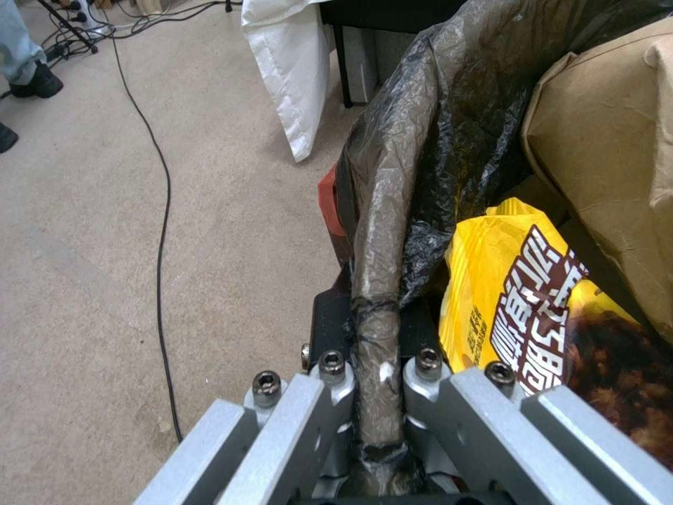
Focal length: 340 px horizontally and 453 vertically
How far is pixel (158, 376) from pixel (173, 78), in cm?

95.4

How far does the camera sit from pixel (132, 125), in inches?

44.1

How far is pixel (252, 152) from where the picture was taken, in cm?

93.5

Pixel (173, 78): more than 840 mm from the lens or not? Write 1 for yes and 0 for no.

1

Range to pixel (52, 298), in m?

0.768

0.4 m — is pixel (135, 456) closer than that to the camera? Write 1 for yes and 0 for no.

0

